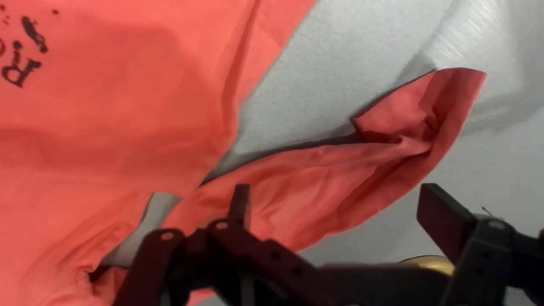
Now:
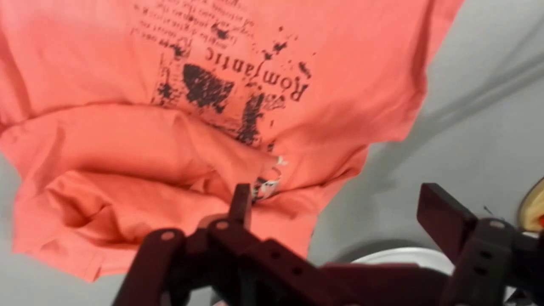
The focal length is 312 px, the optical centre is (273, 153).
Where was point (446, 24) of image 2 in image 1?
[275, 47]
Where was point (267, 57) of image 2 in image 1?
out of view
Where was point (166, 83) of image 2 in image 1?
out of view
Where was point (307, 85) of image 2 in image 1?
[38, 63]
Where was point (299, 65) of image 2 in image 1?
[22, 22]
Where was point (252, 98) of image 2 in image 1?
out of view
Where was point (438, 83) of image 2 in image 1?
[259, 128]
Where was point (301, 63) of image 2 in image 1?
[26, 20]
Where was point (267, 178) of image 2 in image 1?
out of view
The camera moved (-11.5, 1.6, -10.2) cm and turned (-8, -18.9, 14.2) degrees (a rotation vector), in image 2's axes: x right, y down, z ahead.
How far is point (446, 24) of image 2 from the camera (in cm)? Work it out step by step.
Match in image 1: (275, 47)
Lens distortion: small
Corrected for the turn = (275, 47) rotated by (8, 18.9, -14.2) degrees = (349, -21)
Shift in x = 349 - 446 = -97 px
Pixels from centre = 349 - 273 = 76 px
Depth = (focal length × move right - pixels from centre × move ahead) / shift = (312 × (-11.5) - 76 × (-10.2)) / (-97) = (-3588 - (-775.2)) / (-97) = -2812.8 / (-97) = 29.0 cm
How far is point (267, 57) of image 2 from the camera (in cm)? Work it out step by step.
Match in image 1: out of view, so can't triangulate
Depth by eye ≈ 28.7 cm
